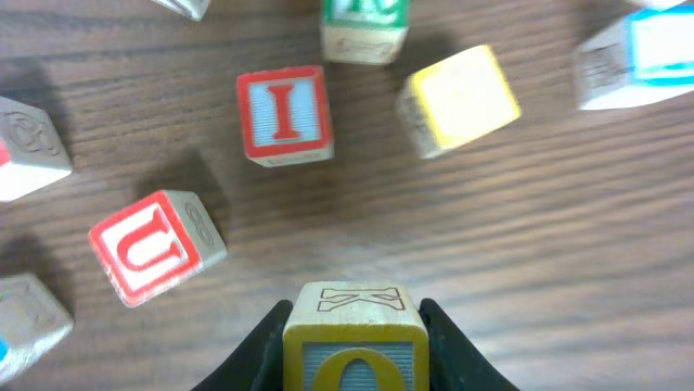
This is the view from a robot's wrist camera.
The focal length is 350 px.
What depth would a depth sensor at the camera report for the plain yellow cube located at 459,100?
approximately 12.7 centimeters

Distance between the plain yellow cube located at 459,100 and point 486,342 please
approximately 10.6 centimeters

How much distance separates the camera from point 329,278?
approximately 15.3 centimeters

